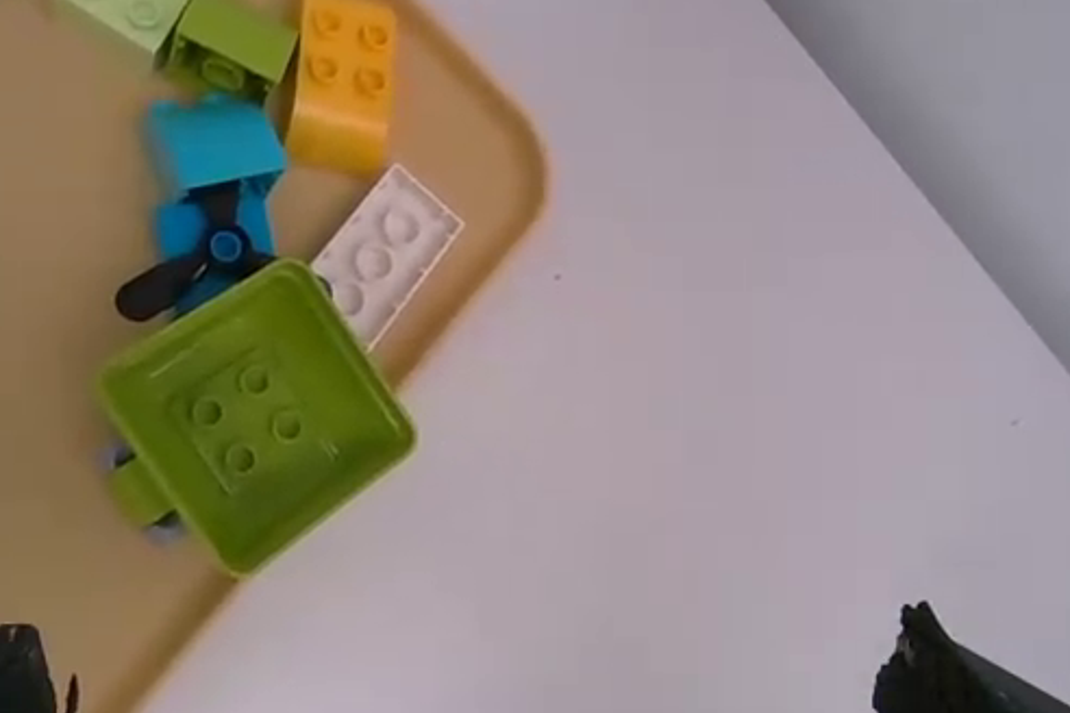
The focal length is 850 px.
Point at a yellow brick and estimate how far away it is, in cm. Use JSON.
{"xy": [342, 77], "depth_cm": 27.6}
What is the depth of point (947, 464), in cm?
39.5
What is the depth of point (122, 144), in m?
0.26
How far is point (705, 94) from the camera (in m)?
0.37
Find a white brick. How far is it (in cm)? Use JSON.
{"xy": [390, 255], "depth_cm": 28.3}
